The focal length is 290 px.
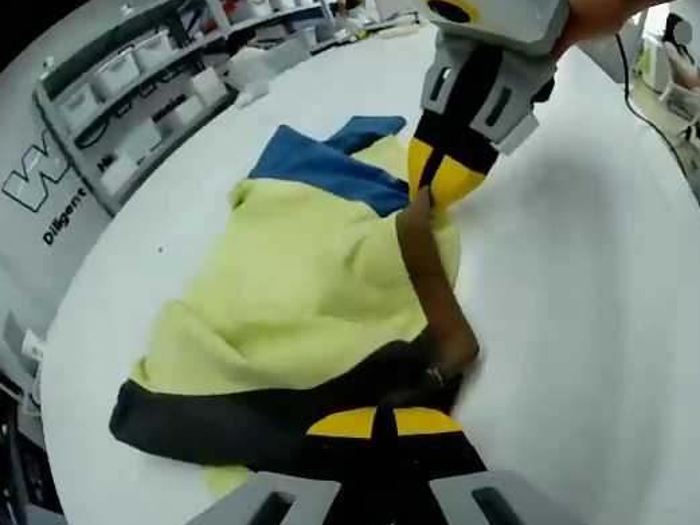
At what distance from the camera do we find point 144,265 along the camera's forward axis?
32.3 centimetres

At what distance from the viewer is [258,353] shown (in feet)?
0.482

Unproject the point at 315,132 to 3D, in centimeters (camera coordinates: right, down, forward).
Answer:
(-5.2, -18.2, 36.9)

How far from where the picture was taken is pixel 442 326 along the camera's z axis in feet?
0.436

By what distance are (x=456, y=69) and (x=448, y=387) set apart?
0.608ft

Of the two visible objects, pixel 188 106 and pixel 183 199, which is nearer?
pixel 183 199

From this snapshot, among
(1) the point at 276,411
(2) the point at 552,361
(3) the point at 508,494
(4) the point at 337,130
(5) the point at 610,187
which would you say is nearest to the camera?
(3) the point at 508,494

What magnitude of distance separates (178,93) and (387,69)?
253.2cm

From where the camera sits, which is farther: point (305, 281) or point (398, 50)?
point (398, 50)

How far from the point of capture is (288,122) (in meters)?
0.448

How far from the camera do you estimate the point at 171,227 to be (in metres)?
0.354

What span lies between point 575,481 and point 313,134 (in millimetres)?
428

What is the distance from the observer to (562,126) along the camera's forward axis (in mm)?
216

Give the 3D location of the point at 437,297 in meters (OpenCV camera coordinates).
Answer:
(0.046, 0.018, 0.145)

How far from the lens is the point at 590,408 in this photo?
0.271 ft

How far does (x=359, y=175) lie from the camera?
0.774ft

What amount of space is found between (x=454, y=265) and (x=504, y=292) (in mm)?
34
